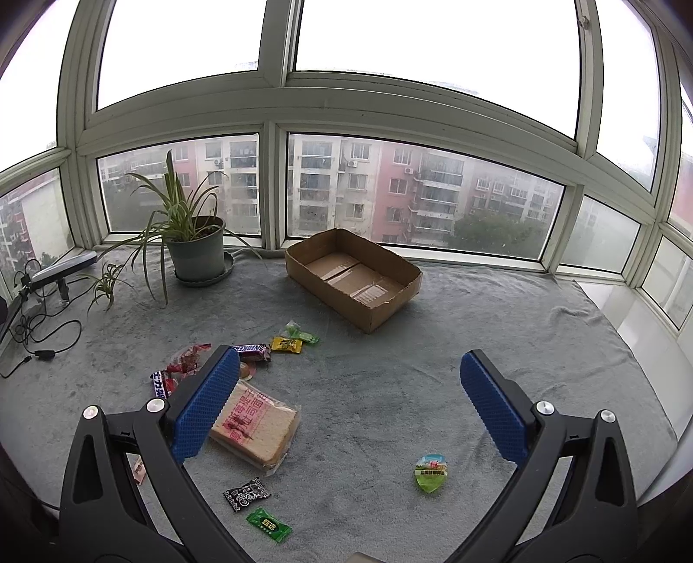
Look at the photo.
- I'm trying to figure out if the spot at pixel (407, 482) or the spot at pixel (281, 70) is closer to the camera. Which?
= spot at pixel (407, 482)
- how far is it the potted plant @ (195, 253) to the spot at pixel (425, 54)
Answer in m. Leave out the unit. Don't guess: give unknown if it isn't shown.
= 0.696
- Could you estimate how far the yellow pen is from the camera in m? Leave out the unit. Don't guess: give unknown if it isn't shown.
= unknown
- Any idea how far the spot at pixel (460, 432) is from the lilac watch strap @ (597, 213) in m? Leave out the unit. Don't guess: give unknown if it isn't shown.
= unknown
